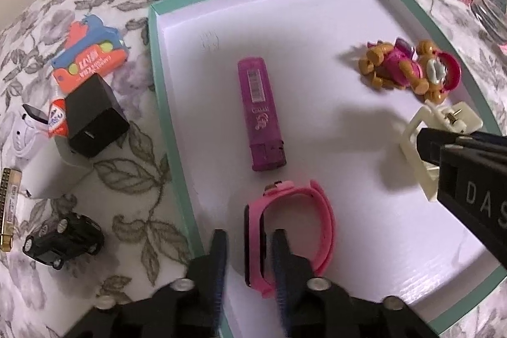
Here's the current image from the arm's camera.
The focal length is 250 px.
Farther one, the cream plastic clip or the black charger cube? The black charger cube.
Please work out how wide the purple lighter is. Approximately 2.0 cm.
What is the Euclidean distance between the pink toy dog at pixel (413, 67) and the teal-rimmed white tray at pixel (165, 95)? Approximately 16.9 cm.
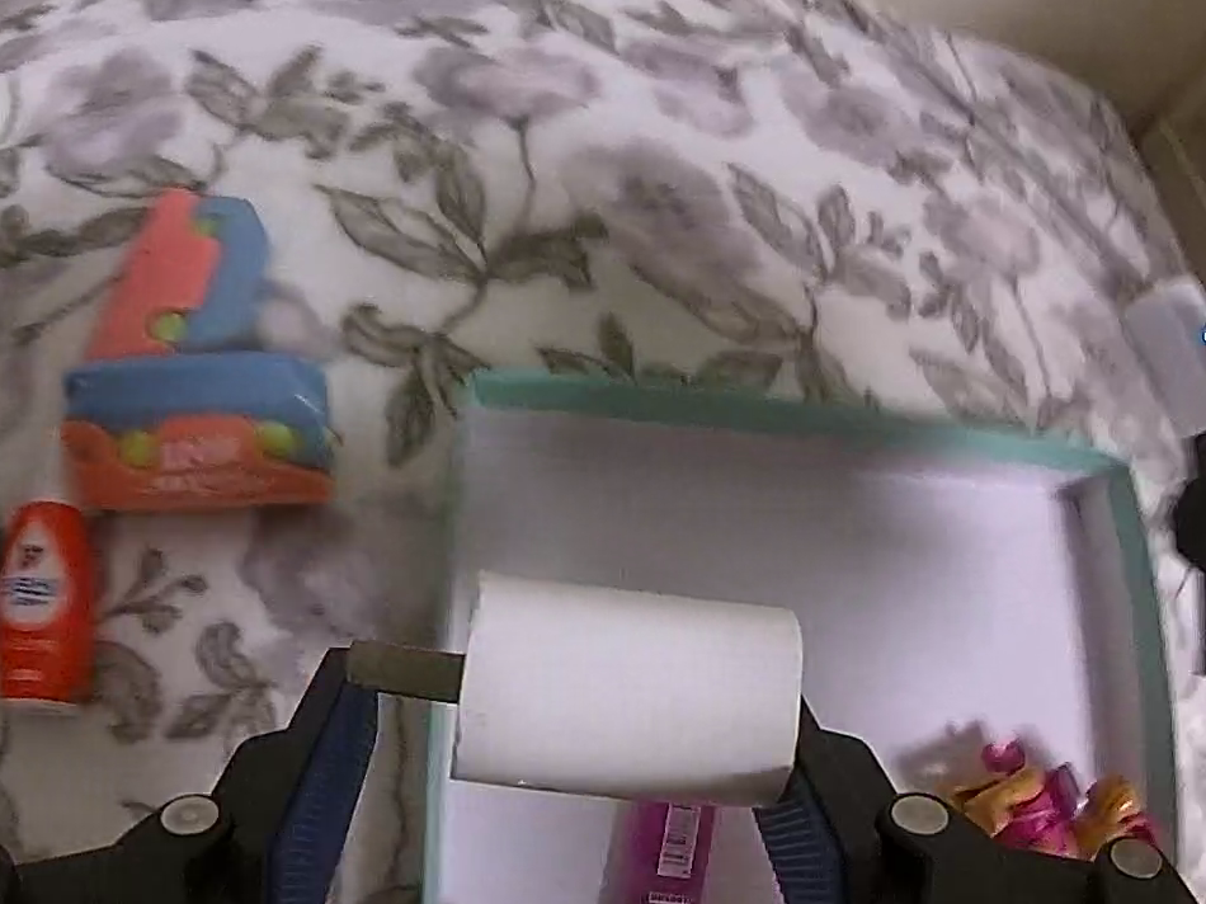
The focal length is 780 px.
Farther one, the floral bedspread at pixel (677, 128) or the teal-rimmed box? The floral bedspread.
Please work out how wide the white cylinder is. Approximately 2.6 cm.
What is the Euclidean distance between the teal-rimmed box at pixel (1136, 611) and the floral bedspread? Approximately 24.8 cm.
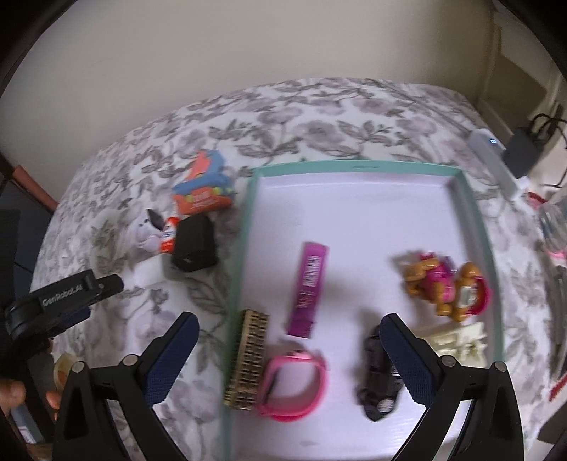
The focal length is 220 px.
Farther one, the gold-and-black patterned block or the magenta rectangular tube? The magenta rectangular tube.
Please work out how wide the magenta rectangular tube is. Approximately 2.1 cm.
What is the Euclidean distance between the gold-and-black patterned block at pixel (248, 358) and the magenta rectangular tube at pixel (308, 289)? Approximately 7.2 cm.
